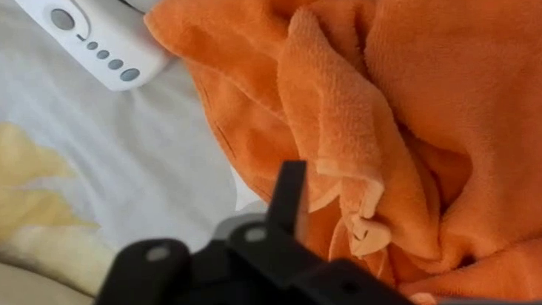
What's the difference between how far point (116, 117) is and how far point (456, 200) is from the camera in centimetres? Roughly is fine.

Approximately 14 cm

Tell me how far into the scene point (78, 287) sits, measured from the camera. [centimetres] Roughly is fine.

Approximately 60 cm

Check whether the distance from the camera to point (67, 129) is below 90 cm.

Yes

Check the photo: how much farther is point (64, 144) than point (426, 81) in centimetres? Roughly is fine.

Approximately 20 cm

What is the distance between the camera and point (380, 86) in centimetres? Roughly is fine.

Approximately 27 cm

